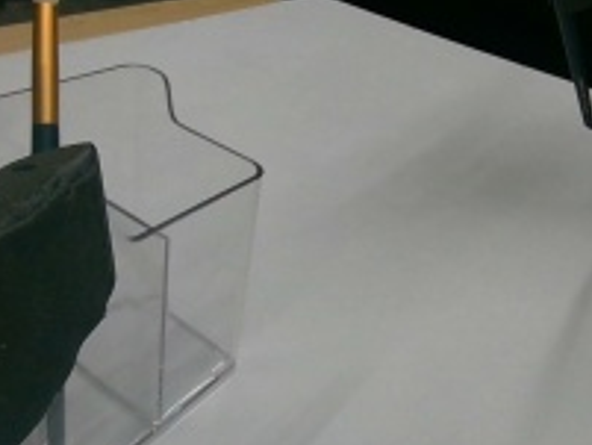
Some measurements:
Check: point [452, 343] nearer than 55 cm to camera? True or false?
True

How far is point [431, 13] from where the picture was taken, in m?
Depth: 1.087 m.

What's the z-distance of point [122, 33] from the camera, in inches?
Its depth is about 20.9 in.

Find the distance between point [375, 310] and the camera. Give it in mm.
That's 288 mm.

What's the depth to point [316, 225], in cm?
Approximately 33.8 cm.

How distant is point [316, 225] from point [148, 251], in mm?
It's about 175 mm.

